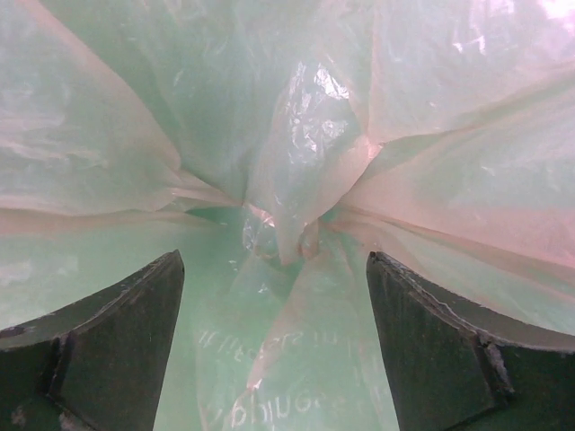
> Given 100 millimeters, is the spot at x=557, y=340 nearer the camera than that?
yes
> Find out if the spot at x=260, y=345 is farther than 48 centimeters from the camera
no
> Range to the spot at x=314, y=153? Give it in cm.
21.4 centimeters
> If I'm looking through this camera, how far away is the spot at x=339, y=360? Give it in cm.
19.3 centimeters
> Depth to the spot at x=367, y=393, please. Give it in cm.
17.3 centimeters
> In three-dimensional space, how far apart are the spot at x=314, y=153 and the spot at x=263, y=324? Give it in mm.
103 millimeters
